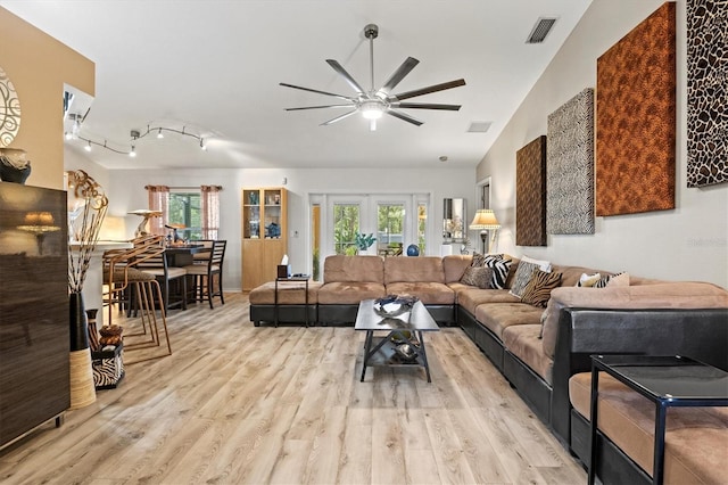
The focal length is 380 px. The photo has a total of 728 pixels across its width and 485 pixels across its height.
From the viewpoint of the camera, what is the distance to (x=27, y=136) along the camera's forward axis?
7.89 feet

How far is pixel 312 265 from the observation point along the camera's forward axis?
747 centimetres

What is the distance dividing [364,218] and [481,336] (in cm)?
428

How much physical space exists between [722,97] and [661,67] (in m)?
0.59

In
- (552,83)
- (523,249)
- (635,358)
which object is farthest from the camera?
(523,249)

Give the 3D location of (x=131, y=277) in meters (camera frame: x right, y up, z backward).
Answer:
(-2.11, -0.31, -3.40)

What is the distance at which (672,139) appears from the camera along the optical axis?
237 centimetres

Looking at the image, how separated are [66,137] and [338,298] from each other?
4273 mm

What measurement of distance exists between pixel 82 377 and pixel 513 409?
2.82 metres

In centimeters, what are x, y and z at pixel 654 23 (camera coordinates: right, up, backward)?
(190, 143, -246)

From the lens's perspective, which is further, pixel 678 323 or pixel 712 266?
pixel 712 266

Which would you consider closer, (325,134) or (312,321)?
(312,321)

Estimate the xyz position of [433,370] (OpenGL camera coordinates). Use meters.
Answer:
(0.58, -1.06, -3.12)

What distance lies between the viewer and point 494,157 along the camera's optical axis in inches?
241

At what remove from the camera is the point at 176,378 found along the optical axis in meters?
2.95

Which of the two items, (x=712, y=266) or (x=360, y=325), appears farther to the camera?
(x=360, y=325)

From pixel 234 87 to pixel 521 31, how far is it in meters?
3.19

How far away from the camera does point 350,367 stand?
10.5 ft

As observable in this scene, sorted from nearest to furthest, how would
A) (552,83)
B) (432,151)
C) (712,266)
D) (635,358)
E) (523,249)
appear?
(635,358), (712,266), (552,83), (523,249), (432,151)

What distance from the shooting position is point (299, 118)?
17.5ft

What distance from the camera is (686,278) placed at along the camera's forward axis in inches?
89.9

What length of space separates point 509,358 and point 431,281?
253 cm

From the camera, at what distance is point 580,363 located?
1.85 meters
